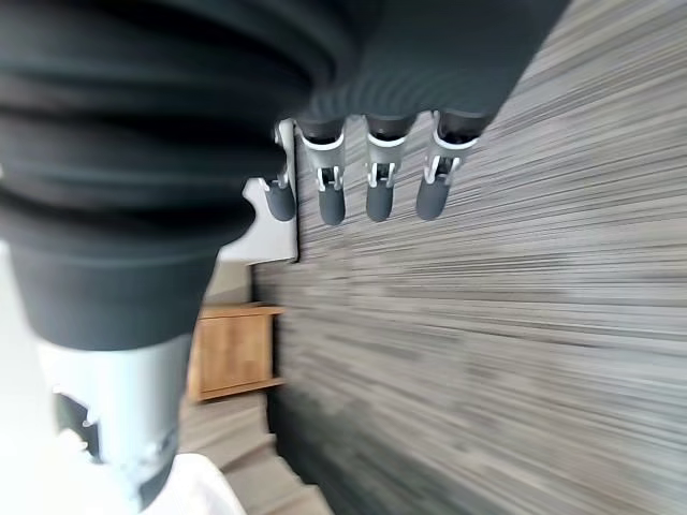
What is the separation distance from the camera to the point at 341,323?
1.204m

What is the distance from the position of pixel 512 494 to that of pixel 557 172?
653mm

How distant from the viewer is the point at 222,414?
137.9 cm

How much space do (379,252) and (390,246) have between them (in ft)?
0.160

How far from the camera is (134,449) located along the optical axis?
0.079 m

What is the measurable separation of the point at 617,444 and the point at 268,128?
76.4cm

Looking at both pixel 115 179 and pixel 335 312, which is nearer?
pixel 115 179

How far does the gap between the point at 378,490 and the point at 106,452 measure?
1161 mm

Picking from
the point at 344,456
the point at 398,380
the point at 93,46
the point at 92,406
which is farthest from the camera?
the point at 344,456

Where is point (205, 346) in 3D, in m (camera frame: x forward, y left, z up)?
(1.457, 0.530, -0.307)

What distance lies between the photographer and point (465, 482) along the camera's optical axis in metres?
0.796

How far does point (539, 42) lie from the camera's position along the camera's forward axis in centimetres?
8.1

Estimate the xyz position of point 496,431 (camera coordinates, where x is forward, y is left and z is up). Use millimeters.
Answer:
(736, -363, -340)

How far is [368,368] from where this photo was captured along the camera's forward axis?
1079mm

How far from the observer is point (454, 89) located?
8.9 cm

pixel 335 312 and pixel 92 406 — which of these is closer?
pixel 92 406

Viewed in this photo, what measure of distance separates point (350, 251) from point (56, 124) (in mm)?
1123

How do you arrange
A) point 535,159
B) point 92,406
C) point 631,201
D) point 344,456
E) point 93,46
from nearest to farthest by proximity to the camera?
point 93,46 < point 92,406 < point 631,201 < point 535,159 < point 344,456

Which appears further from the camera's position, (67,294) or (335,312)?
(335,312)

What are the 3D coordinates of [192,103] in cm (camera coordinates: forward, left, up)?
(5.3, 2.1, 2.7)

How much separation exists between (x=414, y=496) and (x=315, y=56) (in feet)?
3.589

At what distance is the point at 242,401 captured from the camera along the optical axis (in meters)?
1.483

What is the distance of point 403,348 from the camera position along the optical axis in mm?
962
